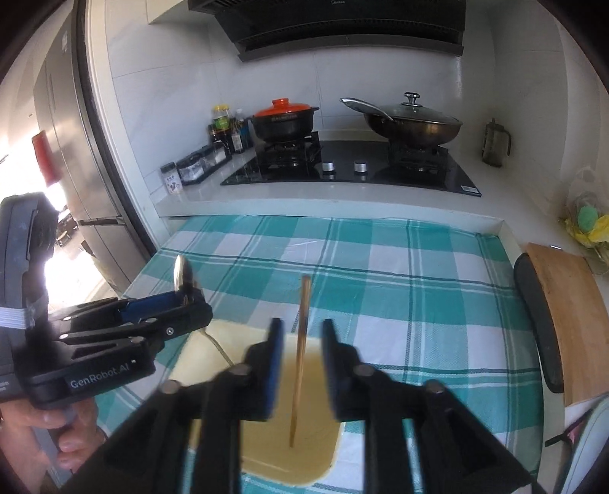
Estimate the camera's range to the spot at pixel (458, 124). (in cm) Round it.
~46 cm
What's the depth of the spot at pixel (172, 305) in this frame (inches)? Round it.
~7 in
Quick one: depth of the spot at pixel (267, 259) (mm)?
~472 mm
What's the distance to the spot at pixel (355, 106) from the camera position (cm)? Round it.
~38 cm
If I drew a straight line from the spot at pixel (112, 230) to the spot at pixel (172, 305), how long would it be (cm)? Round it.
~100 cm
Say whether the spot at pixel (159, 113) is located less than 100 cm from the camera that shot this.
Yep
